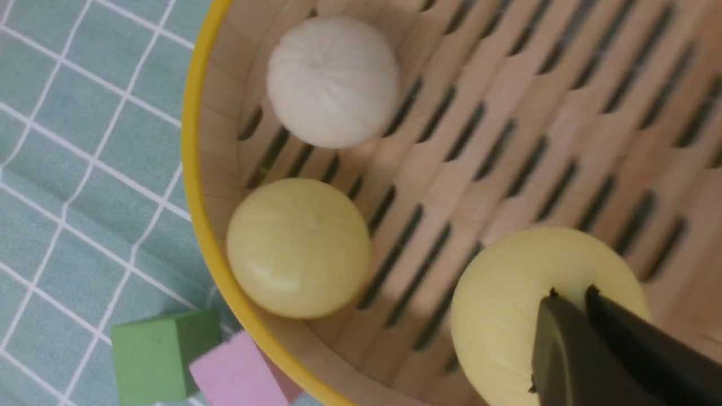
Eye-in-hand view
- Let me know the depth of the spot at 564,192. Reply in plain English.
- Around 0.204 meters.
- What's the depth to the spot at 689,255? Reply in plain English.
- 0.190 meters.
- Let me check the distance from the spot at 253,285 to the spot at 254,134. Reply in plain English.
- 0.078 meters
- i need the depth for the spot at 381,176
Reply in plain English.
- Somewhere near 0.217 meters.
